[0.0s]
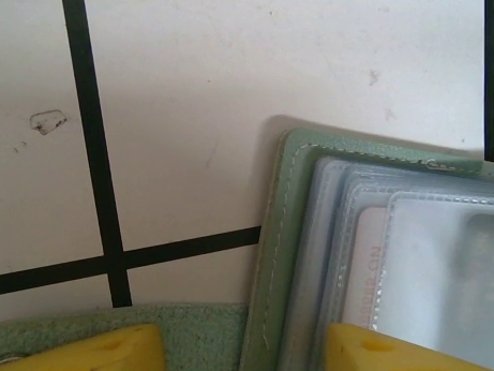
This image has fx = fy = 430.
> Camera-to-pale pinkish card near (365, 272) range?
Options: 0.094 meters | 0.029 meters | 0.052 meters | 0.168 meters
0.094 meters
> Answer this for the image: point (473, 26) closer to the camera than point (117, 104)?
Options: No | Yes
No
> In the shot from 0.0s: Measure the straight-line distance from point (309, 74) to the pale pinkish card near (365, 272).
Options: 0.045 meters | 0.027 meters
0.045 meters
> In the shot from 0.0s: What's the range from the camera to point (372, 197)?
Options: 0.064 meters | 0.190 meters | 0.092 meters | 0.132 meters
0.092 meters
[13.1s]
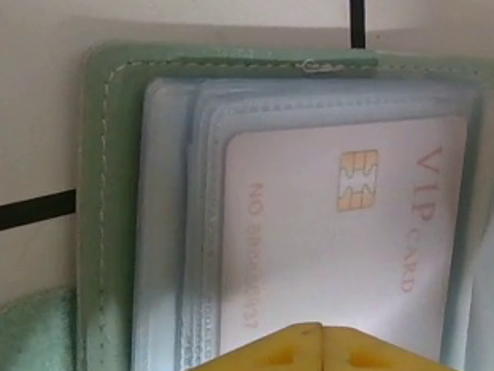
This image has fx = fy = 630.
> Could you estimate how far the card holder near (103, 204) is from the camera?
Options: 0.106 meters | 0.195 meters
0.106 meters
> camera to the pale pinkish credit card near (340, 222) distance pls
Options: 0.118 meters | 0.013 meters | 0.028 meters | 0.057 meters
0.118 meters
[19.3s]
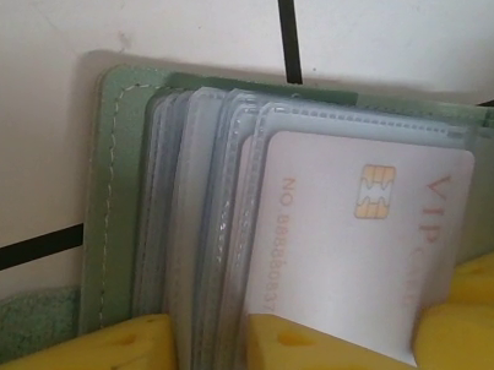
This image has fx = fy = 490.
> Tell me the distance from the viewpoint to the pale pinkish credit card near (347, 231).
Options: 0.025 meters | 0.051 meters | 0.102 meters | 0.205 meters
0.102 meters
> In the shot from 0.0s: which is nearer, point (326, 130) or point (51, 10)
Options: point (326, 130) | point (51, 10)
point (51, 10)
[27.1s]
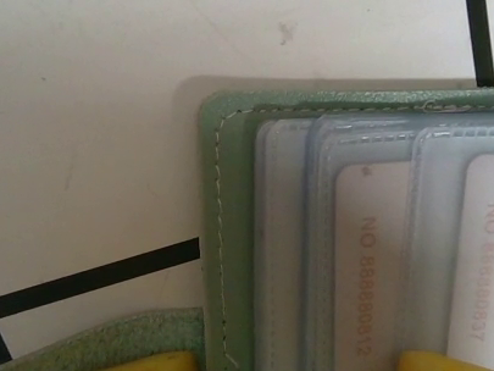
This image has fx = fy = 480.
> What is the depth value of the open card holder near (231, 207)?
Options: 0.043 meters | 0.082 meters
0.082 meters
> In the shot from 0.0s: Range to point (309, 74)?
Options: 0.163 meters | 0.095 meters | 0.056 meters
0.095 meters
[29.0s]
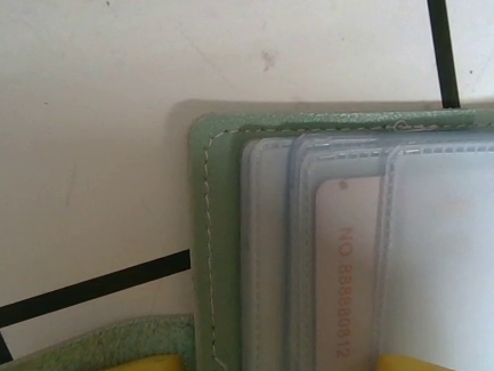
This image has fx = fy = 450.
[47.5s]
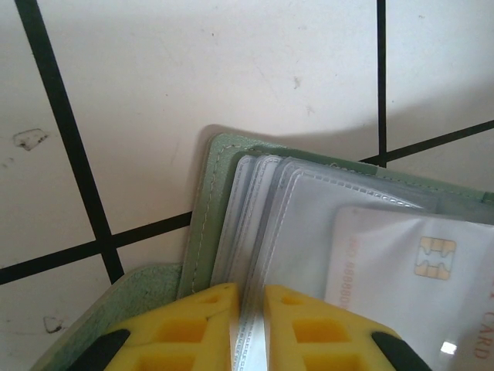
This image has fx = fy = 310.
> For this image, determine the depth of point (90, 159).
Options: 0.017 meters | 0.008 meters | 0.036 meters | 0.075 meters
0.075 meters
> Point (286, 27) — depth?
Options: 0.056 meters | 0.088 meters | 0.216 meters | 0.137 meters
0.088 meters
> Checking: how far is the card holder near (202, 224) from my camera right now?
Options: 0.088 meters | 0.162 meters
0.088 meters
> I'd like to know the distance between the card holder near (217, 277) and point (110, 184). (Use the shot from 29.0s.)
0.026 meters
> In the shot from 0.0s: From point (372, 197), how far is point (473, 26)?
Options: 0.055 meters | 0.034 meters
0.055 meters
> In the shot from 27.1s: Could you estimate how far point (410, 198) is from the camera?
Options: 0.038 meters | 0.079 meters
0.079 meters
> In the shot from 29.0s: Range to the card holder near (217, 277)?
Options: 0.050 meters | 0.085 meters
0.085 meters
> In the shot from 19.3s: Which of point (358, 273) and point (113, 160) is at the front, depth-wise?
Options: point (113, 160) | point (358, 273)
point (113, 160)
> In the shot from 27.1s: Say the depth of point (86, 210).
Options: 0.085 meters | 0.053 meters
0.085 meters
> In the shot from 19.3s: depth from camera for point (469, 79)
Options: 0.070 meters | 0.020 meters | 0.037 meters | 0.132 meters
0.132 meters
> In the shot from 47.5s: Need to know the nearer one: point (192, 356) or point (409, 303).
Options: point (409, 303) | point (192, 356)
point (192, 356)
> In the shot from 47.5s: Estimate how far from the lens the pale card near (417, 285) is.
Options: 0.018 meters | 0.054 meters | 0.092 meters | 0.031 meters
0.092 meters
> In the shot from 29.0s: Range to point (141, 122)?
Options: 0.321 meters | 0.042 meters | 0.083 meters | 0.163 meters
0.083 meters
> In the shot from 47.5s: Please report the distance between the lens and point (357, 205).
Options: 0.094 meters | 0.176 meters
0.094 meters
